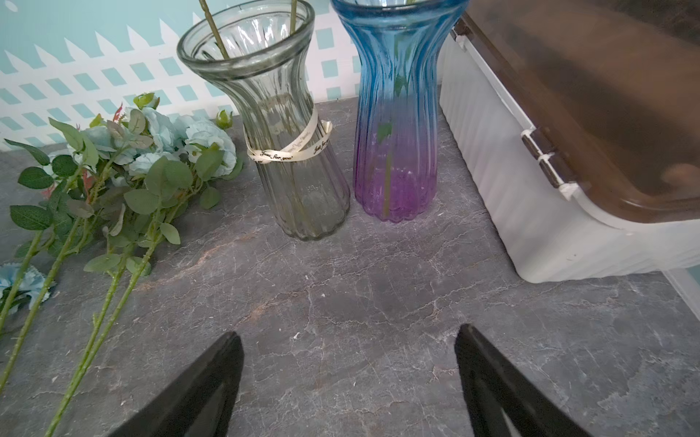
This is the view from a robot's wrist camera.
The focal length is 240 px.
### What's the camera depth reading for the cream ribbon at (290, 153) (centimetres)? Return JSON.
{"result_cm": 22.0}

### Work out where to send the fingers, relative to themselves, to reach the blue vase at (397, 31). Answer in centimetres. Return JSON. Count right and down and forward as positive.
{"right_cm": 3.2, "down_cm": -11.5, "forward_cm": 12.6}

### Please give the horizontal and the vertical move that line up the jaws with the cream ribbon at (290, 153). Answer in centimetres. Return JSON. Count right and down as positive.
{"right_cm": -5.0, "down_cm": -3.3}

